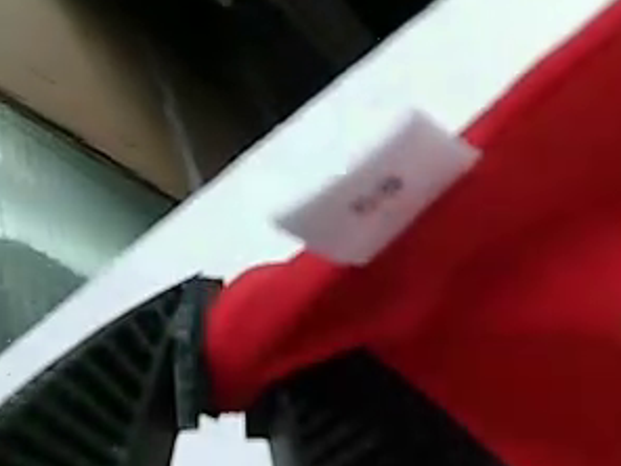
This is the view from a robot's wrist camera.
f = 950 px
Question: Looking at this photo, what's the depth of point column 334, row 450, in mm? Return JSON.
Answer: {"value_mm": 103}

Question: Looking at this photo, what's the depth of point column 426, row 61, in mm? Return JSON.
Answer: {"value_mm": 594}

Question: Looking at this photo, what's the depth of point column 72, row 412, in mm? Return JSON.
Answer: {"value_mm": 106}

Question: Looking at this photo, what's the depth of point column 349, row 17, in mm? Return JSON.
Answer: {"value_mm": 1408}

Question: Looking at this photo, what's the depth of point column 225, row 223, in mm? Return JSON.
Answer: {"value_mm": 634}

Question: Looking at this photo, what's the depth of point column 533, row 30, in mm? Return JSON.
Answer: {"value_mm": 550}

